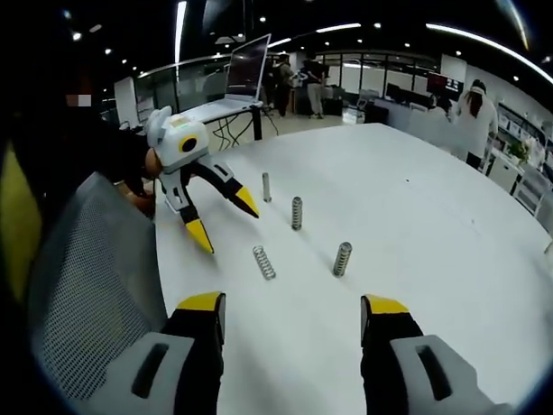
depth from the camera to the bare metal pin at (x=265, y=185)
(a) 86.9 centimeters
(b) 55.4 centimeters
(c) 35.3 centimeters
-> c
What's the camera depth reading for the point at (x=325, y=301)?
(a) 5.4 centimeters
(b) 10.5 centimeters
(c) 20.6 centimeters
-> c
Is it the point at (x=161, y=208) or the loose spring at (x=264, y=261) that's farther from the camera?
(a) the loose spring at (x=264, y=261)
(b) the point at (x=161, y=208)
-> b
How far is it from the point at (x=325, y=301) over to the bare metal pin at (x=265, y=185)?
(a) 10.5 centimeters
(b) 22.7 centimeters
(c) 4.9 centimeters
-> b
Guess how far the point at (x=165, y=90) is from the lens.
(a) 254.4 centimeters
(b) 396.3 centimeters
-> b
